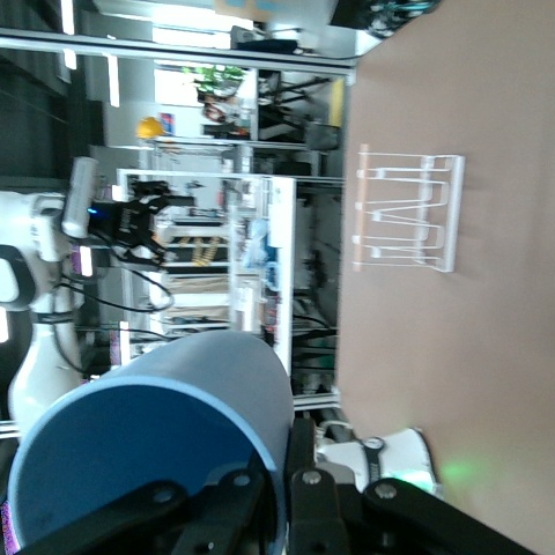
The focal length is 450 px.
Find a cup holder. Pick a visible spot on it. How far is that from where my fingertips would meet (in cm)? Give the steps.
Where the fingertips would meet: pixel (287, 442), depth: about 16.4 cm
Cup holder: pixel (407, 214), depth: about 108.5 cm
Forward = object depth - fingertip depth = 108.5 - 16.4 = 92.1 cm
Right of the fingertips: about 22.9 cm
Down from the fingertips: about -21.7 cm
Distance = sqrt(forward^2 + right^2 + down^2) = sqrt(92.1^2 + 22.9^2 + (-21.7)^2) = 97.4 cm
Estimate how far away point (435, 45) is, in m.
0.940
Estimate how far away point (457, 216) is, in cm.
87.9
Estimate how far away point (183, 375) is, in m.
0.127
